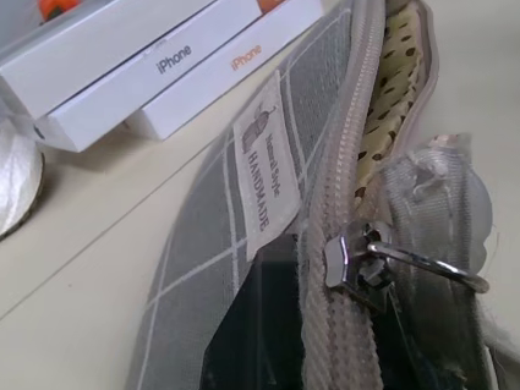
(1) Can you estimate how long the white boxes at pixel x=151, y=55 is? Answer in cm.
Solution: 17.6 cm
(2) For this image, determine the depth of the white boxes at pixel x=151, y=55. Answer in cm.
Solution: 30.4 cm
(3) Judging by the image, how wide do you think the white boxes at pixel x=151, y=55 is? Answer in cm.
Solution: 2.5 cm
